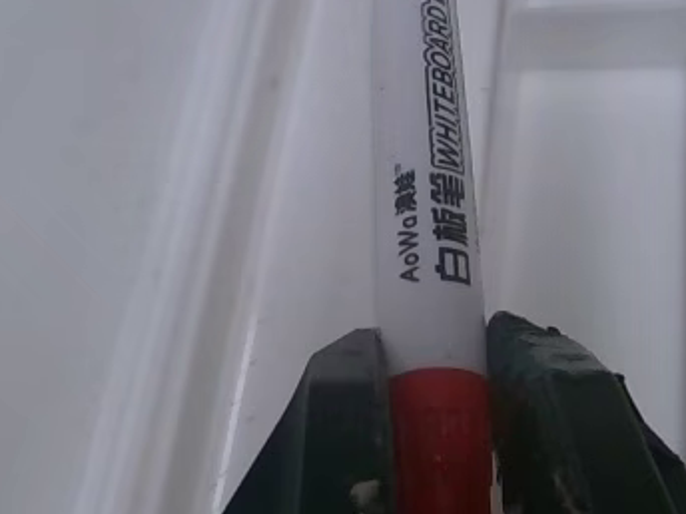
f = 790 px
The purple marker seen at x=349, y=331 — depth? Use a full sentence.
The camera can't see the purple marker from here.
Less than 5 cm between the lens and the white barrel seen at x=419, y=178? (yes/no)
no
Please determine how far apart the spot at x=262, y=244 and the spot at x=665, y=347 are. Use a full sentence.
Measured in 3D, the distance from the spot at x=262, y=244 to the spot at x=665, y=347 is 7.0 cm.
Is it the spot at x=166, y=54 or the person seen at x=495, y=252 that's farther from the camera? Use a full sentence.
No person in view, so I can't say.
Does the spot at x=543, y=449 appear deeper in the image than the spot at x=403, y=323? (yes/no)
no
